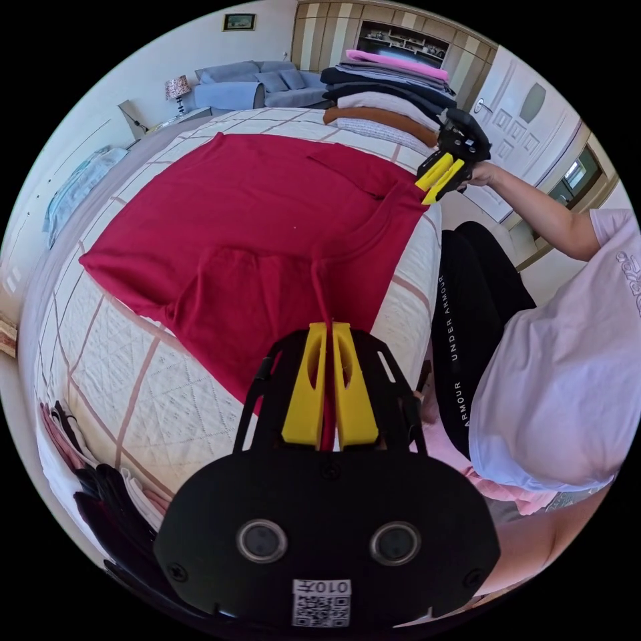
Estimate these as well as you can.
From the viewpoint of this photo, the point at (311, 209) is 0.258 m away.
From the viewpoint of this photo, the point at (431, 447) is 0.381 m away.
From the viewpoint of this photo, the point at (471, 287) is 0.340 m away.
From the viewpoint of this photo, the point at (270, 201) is 0.249 m away.
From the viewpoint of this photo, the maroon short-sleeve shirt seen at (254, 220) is 0.235 m away.
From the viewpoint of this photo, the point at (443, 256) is 0.391 m away.
